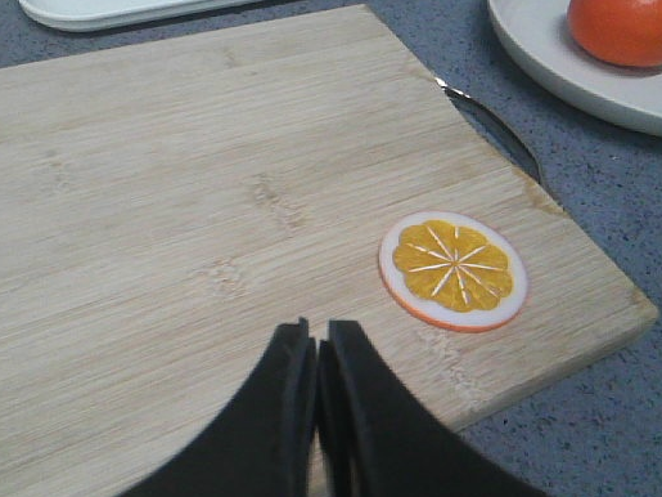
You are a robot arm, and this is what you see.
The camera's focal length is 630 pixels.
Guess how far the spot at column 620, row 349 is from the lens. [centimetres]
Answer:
25.5 cm
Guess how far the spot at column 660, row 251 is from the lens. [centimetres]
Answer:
29.6 cm
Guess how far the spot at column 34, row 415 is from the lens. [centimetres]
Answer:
20.1 cm
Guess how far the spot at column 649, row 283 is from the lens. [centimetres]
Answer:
28.3 cm
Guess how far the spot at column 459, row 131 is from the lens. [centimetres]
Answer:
31.0 cm
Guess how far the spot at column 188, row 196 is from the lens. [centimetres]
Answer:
26.4 cm
